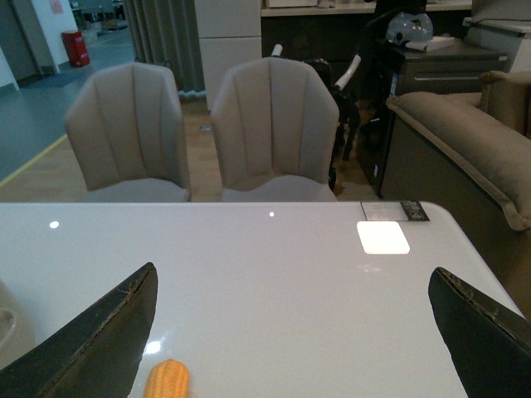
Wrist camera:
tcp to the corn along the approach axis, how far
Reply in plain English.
In the pointing direction, the distance still to close between the jaws and the corn is 140 mm.
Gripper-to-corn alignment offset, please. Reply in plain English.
The alignment correction needed for the corn in the gripper frame is 116 mm left and 282 mm down.
